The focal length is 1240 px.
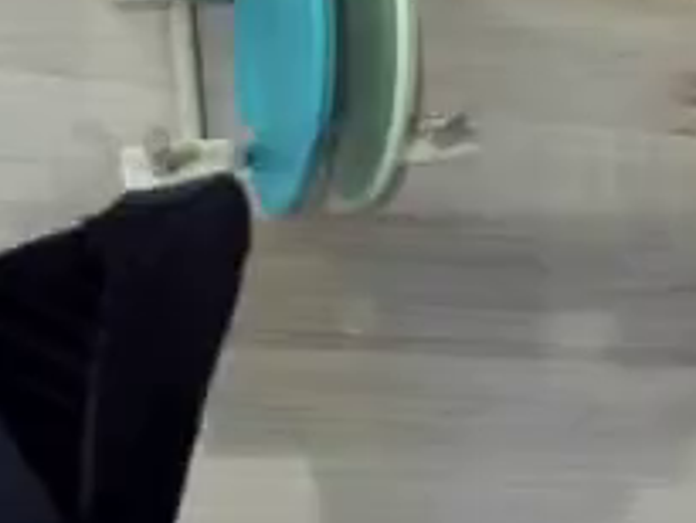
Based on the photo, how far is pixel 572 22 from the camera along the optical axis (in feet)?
1.576

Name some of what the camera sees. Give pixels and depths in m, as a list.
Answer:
- dish rack (185, 66): 0.453 m

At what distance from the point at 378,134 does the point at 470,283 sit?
11.4cm

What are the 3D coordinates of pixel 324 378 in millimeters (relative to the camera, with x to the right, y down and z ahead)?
(-7, 42, 465)

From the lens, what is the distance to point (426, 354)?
46.9 centimetres

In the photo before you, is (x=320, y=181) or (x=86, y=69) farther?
(x=86, y=69)

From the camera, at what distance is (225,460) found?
0.460 m

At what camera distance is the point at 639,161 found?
48.1cm

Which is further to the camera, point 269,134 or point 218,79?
point 218,79

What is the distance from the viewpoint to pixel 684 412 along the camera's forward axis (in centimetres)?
47.9

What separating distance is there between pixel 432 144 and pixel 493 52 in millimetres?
50

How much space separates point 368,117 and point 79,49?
0.133 meters

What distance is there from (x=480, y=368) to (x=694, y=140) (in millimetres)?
125

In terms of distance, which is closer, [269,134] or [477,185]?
[269,134]

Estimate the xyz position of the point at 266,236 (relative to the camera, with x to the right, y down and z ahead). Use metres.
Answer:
(-0.029, -0.010, 0.464)

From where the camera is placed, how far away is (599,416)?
0.476 metres

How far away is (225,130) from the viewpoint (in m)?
0.461

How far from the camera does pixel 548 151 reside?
47.7 cm
